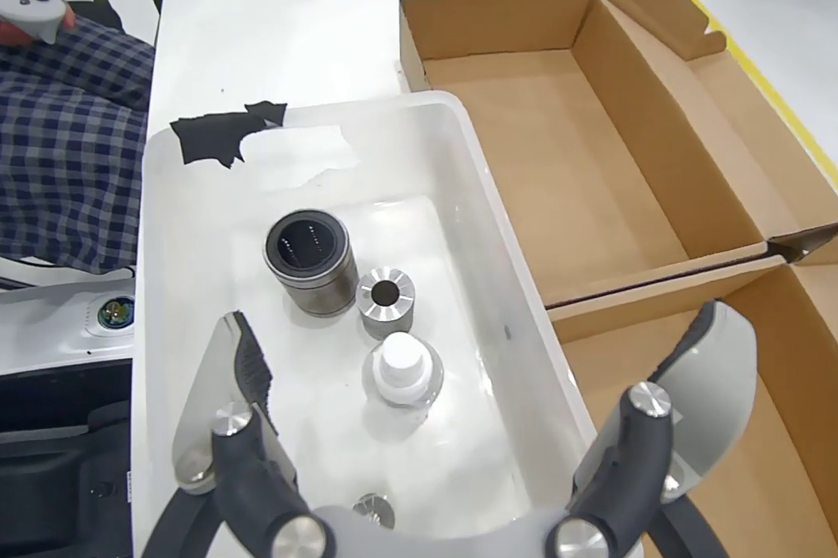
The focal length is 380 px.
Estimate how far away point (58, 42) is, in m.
0.41
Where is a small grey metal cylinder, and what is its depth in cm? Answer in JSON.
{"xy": [384, 289], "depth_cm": 24.4}
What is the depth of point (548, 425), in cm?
20.7
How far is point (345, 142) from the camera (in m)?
0.26
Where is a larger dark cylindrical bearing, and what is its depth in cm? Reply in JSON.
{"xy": [307, 249], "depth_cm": 26.0}
